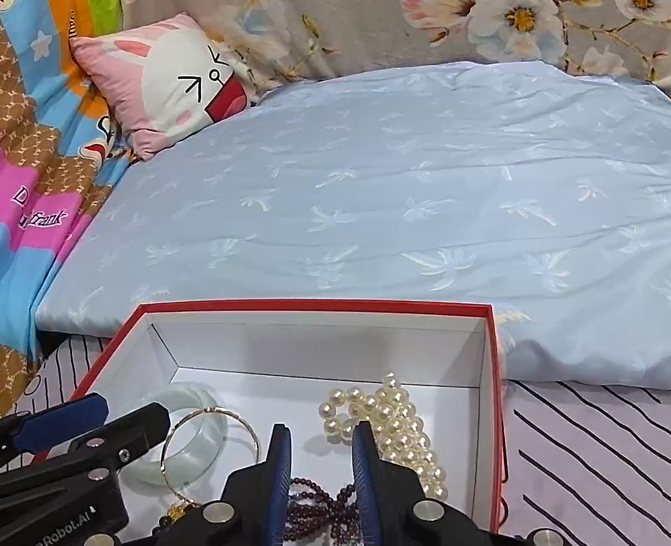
In camera coordinates, the spot at (409, 482) has a depth of 85 millimeters.
In camera coordinates, the spot at (6, 256) has a depth of 389 millimeters.
In camera coordinates, the spot at (214, 78) has a depth of 811 millimeters.
In camera coordinates, the spot at (42, 350) has a depth of 353 millimeters.
In camera coordinates, the spot at (558, 228) has a depth of 283 millimeters.
In camera coordinates, the spot at (497, 58) has a depth of 762 millimeters.
